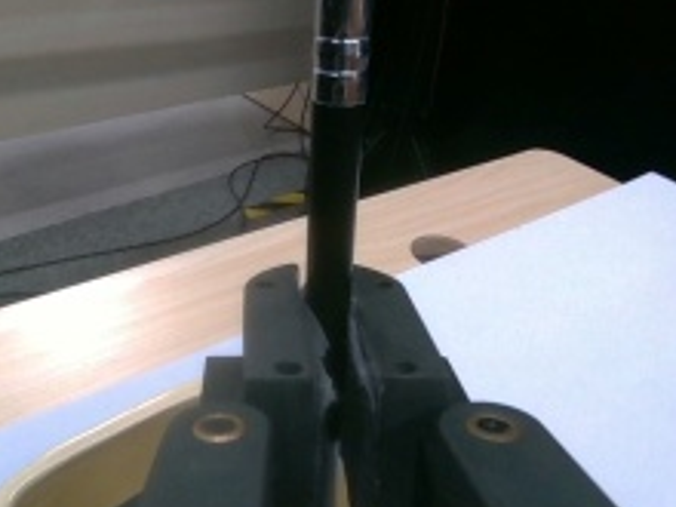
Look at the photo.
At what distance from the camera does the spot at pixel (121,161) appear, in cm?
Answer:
169.5 centimeters.
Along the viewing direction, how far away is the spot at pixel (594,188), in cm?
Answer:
61.9 centimeters.
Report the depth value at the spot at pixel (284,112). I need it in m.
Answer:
2.018 meters.
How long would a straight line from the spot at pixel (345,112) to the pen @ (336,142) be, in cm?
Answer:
0.4 centimeters.
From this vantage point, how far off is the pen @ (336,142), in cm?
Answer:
8.6 centimeters.
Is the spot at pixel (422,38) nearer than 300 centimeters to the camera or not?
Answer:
Yes.
